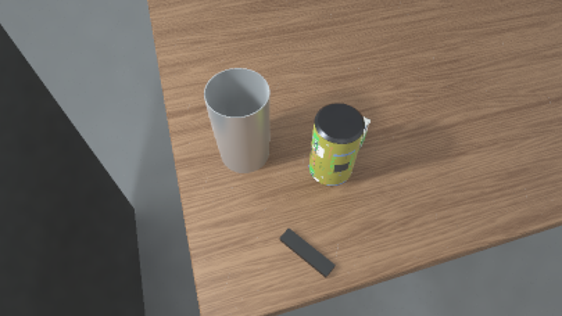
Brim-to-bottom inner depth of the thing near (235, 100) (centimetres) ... 14 centimeters
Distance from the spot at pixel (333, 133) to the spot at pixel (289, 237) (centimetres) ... 16 centimeters
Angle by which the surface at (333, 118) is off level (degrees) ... 0°
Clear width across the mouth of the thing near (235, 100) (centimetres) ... 8 centimeters
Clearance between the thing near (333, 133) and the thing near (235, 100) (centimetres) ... 6 centimeters
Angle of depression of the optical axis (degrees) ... 58°
